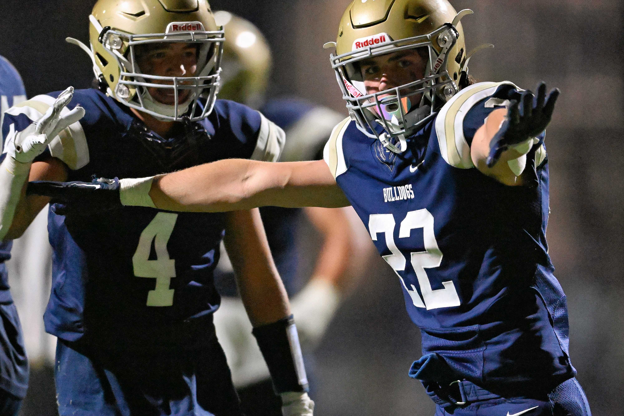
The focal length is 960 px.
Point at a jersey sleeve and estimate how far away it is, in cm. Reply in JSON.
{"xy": [469, 118], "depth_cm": 183.1}
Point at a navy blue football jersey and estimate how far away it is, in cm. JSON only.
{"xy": [464, 244], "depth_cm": 189.1}
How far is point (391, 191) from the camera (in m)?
1.97
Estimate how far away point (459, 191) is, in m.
1.88
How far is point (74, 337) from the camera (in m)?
2.28
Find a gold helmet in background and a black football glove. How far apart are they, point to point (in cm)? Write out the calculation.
Gold helmet in background: pixel (243, 60), depth ≈ 270.6 cm
Black football glove: pixel (80, 195), depth ≈ 209.1 cm
Offset in the image plane ≈ 49.7 cm
Depth offset = 270.6 − 209.1 = 61.5 cm
Straight-line distance = √(offset in the image plane² + depth offset²) = √(49.7² + 61.5²) = 79.1 cm
